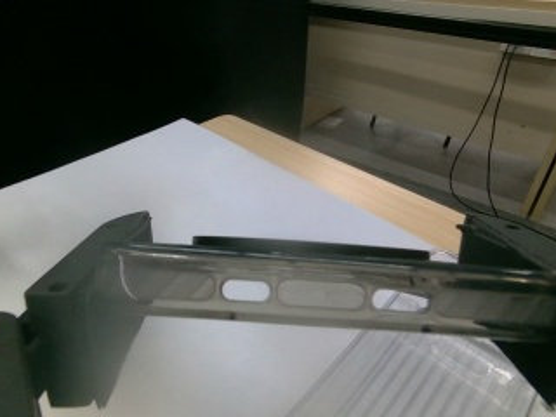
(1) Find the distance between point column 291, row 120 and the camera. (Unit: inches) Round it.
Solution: 59 inches
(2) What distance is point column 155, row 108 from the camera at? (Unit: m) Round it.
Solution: 0.99 meters
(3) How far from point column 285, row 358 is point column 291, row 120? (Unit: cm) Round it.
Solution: 128 centimeters
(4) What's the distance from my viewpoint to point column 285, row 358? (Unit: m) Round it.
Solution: 0.32 meters
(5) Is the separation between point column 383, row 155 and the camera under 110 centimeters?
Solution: no
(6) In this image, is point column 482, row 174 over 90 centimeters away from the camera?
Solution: yes
